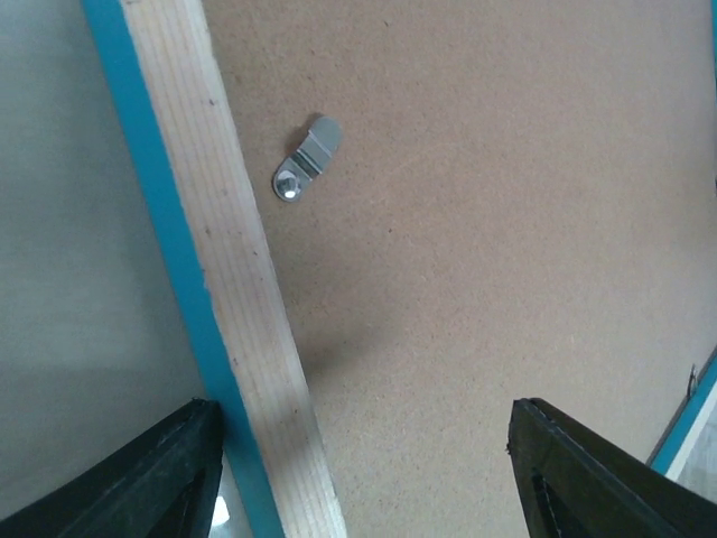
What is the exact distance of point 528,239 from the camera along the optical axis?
183 mm

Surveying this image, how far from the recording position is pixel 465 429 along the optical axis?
0.156 m

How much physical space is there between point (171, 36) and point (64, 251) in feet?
0.144

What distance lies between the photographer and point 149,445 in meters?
0.071

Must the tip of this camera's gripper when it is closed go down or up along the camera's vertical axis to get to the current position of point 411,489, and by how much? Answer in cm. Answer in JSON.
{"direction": "down", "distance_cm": 3.6}

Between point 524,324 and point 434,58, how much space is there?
0.358ft

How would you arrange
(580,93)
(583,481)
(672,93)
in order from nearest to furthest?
(583,481) → (580,93) → (672,93)

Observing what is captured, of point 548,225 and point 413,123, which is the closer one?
point 413,123

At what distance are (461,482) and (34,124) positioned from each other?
15.8cm

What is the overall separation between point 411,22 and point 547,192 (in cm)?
9.7

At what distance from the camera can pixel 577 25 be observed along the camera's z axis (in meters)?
0.215

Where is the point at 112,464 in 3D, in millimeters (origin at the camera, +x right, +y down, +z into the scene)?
(-37, 29, 65)

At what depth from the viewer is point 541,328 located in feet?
0.624

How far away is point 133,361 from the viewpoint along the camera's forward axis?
88 millimetres

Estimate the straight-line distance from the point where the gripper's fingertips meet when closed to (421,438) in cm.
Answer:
5.4

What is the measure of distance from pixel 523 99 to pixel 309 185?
116 mm

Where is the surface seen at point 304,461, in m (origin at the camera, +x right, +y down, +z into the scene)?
(-0.012, 0.040, 0.090)

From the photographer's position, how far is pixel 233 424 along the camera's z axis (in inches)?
3.51

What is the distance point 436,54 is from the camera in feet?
0.483

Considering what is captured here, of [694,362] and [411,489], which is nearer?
[411,489]

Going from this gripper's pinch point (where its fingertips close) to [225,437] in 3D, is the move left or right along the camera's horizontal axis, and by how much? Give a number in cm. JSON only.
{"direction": "left", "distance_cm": 3.1}

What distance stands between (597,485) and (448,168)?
11.1 centimetres

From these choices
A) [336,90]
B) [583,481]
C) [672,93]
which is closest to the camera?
[583,481]

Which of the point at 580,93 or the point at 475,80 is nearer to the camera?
the point at 475,80

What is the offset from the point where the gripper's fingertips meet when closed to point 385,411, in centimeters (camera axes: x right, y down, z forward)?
(0.6, 0.9, 3.6)

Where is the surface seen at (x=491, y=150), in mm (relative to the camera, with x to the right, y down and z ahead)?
(50, -46, 167)

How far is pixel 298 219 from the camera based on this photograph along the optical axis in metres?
0.113
